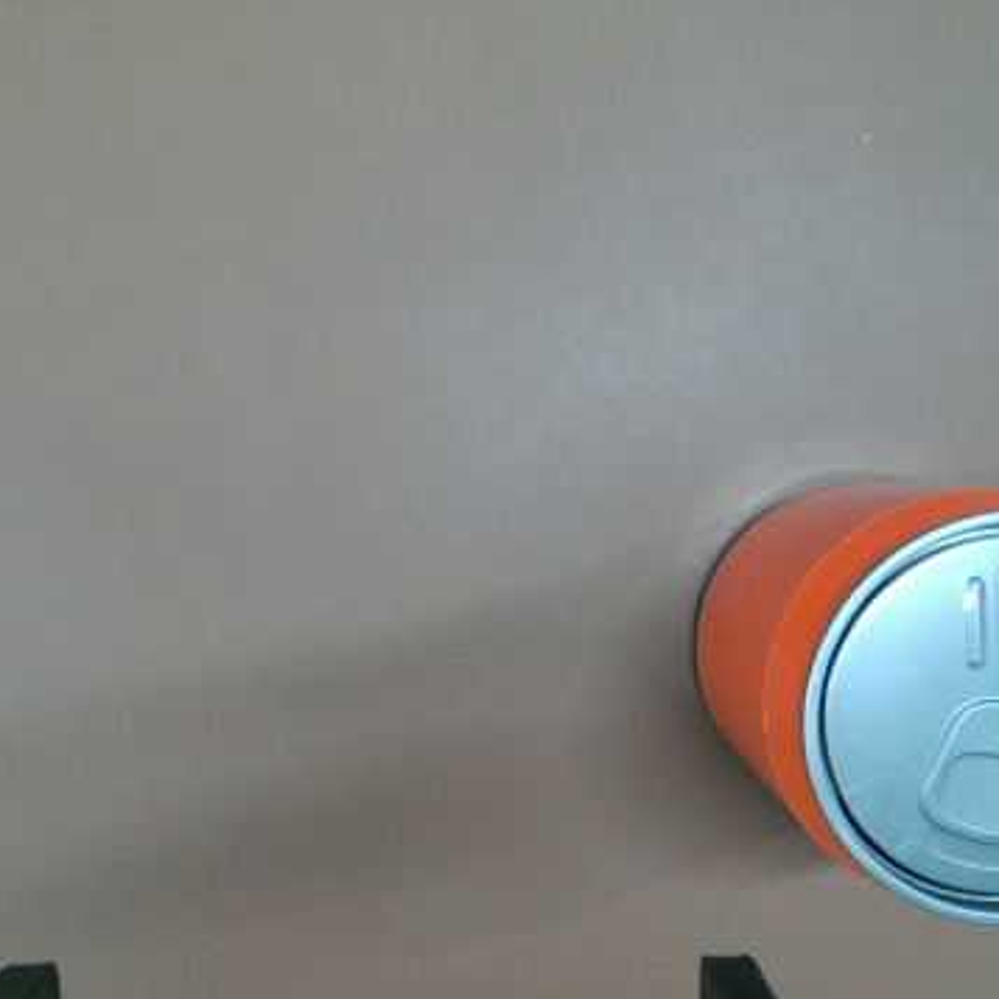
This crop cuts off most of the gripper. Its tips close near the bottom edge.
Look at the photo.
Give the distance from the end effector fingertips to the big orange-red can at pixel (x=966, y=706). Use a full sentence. The straight-line distance between the gripper tips and the big orange-red can at pixel (x=966, y=706) is 33.5 cm.
